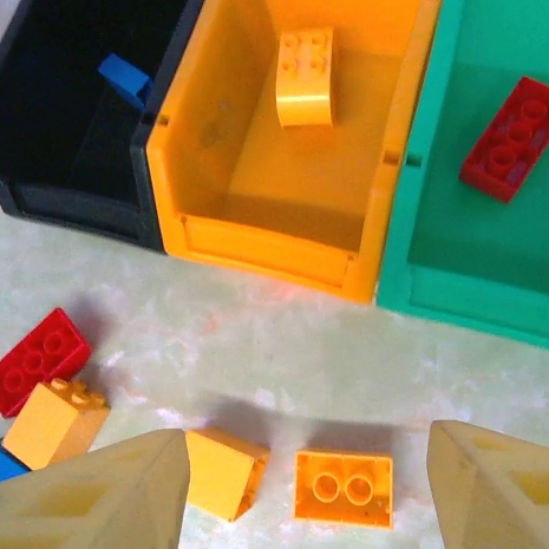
Question: Should an alarm that triggers when the red brick near 516,138 is left of the gripper in the camera view stay silent?
Answer: yes

Question: A tray lid slides in from the camera's right side. Which is hidden first: the orange brick near 342,488 or the red brick near 516,138?
Answer: the red brick

Question: Scanning the photo bottom row first and moving up, which gets encountered earlier, the orange brick near 342,488 or the red brick near 516,138?
Answer: the orange brick

